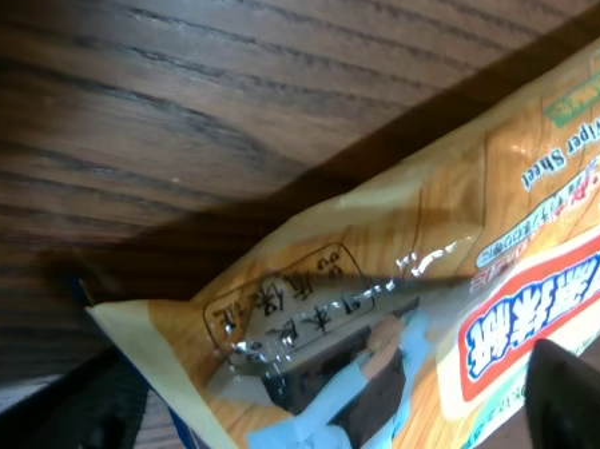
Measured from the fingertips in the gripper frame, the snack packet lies 0.5 cm right, 1.3 cm up and 0.8 cm back.
